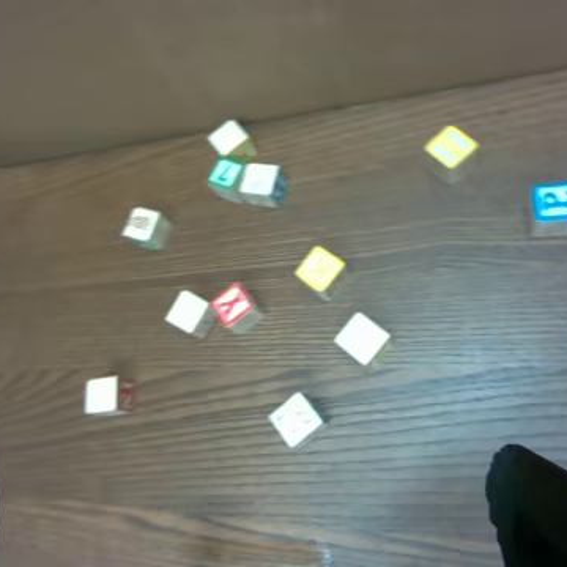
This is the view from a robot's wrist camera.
claw tip to the letter cube located at (238,314) distance: 0.335 m
end effector to the numbered cube located at (558,202) axial: 0.288 m
left or right the numbered cube located at (558,202): right
